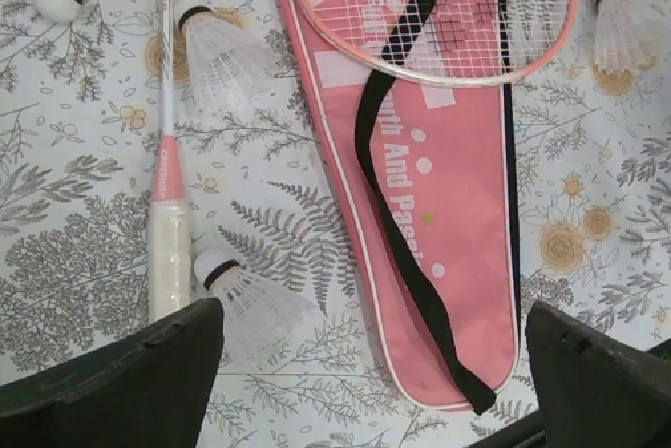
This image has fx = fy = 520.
Q1. Is the pink cover located at (439, 142) on the gripper's line, within 5 cm? True or false?
A1. false

Q2. is the strap located at (472, 386) on the gripper's right side
True or false?
A2. true

Q3. In the direction the fingers point, how far is the pink cover located at (439, 142) ahead of the jaws? Tell me briefly.
A3. Approximately 22.6 cm.

